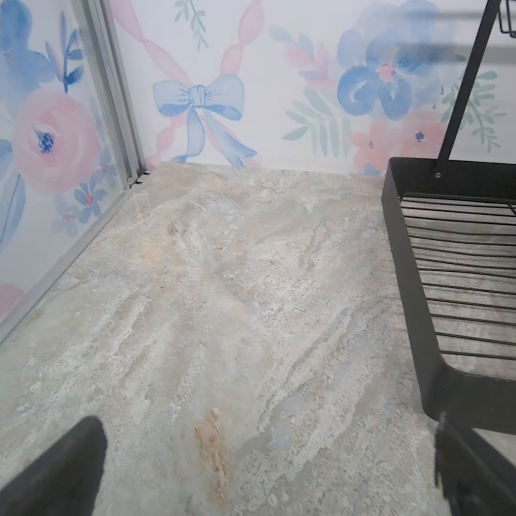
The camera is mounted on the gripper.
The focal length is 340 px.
> How far the fingers are from the dish rack at pixel (489, 315)? Tell me briefly.
The straight-line distance between the gripper tips and the dish rack at pixel (489, 315) is 294mm.
